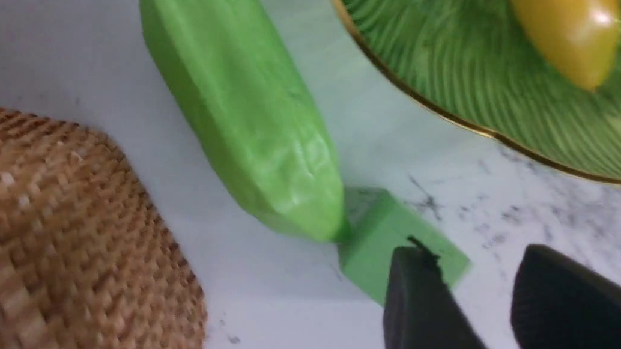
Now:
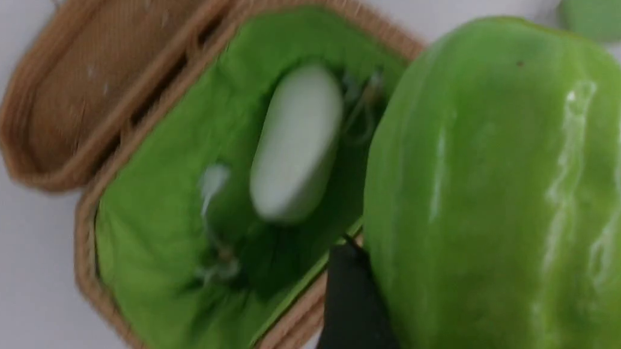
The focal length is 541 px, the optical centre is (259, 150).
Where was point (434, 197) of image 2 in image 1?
moved
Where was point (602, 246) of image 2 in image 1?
moved
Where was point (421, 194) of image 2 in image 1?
moved
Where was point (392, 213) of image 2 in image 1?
moved
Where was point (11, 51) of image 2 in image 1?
out of view
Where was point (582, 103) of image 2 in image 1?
moved
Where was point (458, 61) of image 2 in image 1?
moved
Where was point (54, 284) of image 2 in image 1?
out of view
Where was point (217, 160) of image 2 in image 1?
out of view
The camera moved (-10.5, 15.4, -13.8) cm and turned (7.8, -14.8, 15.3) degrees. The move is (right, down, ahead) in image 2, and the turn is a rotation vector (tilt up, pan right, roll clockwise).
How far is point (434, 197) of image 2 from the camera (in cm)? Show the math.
Same point in image 1: it moved, so can't triangulate
Estimated depth ≈ 8.7 cm
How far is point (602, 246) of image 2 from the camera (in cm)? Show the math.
Same point in image 1: it moved, so can't triangulate
Estimated depth ≈ 8.2 cm
